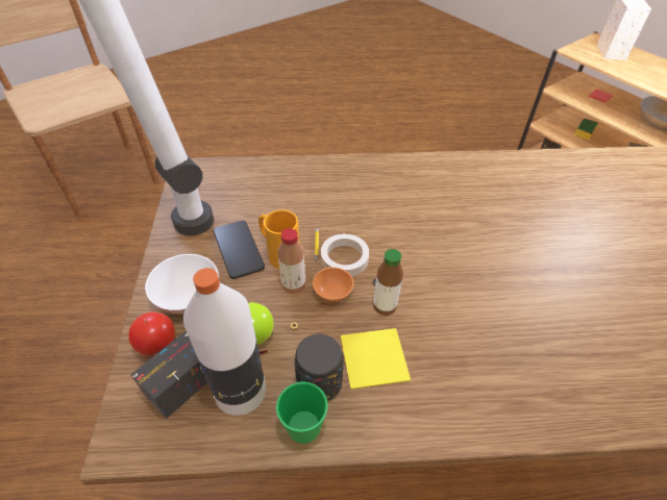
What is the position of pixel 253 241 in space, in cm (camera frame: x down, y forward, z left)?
(-2.0, 102.8, 17.6)

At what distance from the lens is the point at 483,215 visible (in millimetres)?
1103

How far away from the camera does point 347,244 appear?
102.8 cm

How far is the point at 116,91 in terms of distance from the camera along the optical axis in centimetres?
202.6

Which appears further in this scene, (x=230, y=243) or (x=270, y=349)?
(x=230, y=243)

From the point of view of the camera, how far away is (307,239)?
1.045 meters

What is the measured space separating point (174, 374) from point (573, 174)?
3.502 feet

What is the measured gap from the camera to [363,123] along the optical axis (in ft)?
8.858

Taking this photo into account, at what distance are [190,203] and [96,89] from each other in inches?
55.19

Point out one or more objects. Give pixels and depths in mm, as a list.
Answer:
- phone (239, 249): 1011 mm
- bottle (291, 261): 871 mm
- cup (302, 410): 775 mm

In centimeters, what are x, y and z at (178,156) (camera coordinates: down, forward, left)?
(-18.2, 91.3, 30.3)

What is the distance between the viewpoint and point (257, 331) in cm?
81.7

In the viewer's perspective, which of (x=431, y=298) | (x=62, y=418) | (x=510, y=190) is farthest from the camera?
(x=62, y=418)

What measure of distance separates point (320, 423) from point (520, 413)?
13.64 inches

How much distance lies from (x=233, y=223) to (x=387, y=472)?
911mm

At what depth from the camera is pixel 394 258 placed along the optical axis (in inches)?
31.80

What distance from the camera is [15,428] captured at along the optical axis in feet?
4.930
